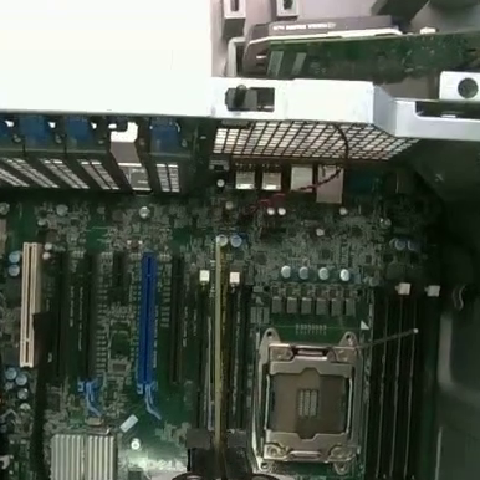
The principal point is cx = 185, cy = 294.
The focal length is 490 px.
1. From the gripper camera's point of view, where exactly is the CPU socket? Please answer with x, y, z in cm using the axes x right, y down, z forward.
(8.8, 7.3, 34.8)
